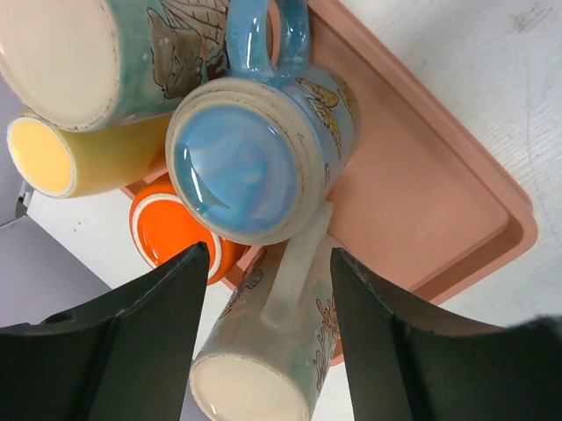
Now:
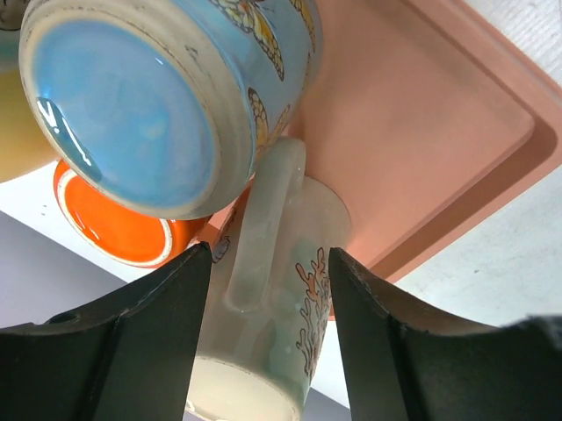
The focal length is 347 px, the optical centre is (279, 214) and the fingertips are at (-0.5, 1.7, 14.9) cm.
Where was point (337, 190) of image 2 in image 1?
[350, 249]
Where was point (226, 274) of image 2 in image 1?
[262, 297]
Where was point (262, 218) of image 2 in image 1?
[300, 257]
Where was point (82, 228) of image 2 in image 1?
[143, 244]
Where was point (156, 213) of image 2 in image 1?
[233, 236]
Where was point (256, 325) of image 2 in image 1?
[285, 339]
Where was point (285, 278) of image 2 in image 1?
[308, 308]
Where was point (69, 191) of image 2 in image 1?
[144, 212]
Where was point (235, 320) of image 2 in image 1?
[269, 332]
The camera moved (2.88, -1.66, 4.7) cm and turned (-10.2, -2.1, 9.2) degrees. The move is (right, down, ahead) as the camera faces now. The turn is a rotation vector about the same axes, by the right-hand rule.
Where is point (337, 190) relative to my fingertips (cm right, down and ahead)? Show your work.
Match in image 1: (350, 249)
Lens distortion: small
With the camera's turn undone = (350, 249) rotated by (10.2, 2.1, -9.2) degrees = (363, 174)
Shift in x = 363 − 337 = 26 px
Pixels from centre = 363 − 279 = 84 px
Depth = (focal length × move right − pixels from centre × move ahead) ÷ shift = (347 × 2.88 − 84 × 4.7) ÷ 26 = (999.36 − 394.8) ÷ 26 = 604.56 ÷ 26 = 23.3 cm
Right of the camera = (x − centre x) × depth ÷ focal length = (337 − 279) × 23.3 ÷ 347 = 3.9 cm
Down from the camera = (y − centre y) × depth ÷ focal length = (190 − 214) × 23.3 ÷ 347 = -1.6 cm
From the fingertips = (right, down, depth) − fingertips = (3.9, -1.6, 23.3) − (-0.5, 1.7, 14.9) = (4.4, -3.3, 8.4) cm
Is that point where the fingertips would close? no
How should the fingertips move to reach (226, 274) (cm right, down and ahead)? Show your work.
Match in image 1: (262, 297)
Lens distortion: small
With the camera's turn undone = (262, 297) rotated by (10.2, 2.1, -9.2) degrees = (283, 235)
Shift in x = 283 − 226 = 57 px
Pixels from centre = 283 − 279 = 4 px
Depth = (focal length × move right − pixels from centre × move ahead) ÷ shift = (347 × 2.88 − 4 × 4.7) ÷ 57 = (999.36 − 18.8) ÷ 57 = 980.56 ÷ 57 = 17.2 cm
Right of the camera = (x − centre x) × depth ÷ focal length = (226 − 279) × 17.2 ÷ 347 = -2.6 cm
Down from the camera = (y − centre y) × depth ÷ focal length = (274 − 214) × 17.2 ÷ 347 = 3.0 cm
From the fingertips = (right, down, depth) − fingertips = (-2.6, 3.0, 17.2) − (-0.5, 1.7, 14.9) = (-2.1, 1.3, 2.3) cm
Is that point where the fingertips would close? no
